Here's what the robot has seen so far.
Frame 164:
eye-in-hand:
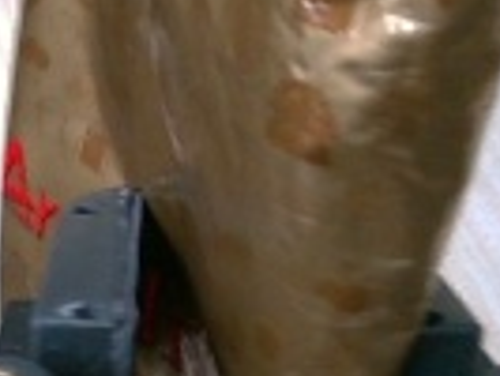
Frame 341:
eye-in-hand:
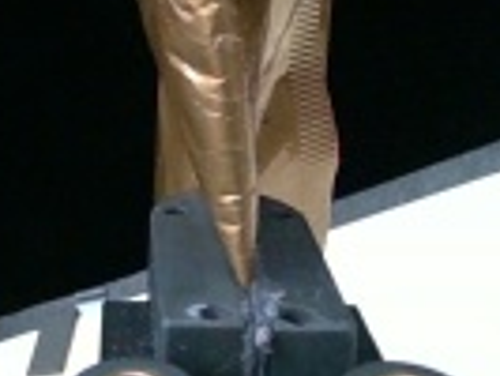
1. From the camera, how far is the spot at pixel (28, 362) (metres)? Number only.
0.422
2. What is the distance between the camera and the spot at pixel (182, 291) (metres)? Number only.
0.083
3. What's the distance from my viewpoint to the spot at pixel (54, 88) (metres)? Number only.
0.958
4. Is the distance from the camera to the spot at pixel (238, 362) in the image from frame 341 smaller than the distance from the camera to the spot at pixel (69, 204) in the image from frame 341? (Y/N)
Y
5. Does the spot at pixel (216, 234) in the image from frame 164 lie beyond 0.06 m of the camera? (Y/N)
Y
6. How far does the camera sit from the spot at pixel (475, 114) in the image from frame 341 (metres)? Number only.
0.964
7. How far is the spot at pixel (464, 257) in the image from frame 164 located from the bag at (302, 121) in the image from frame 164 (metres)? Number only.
0.134
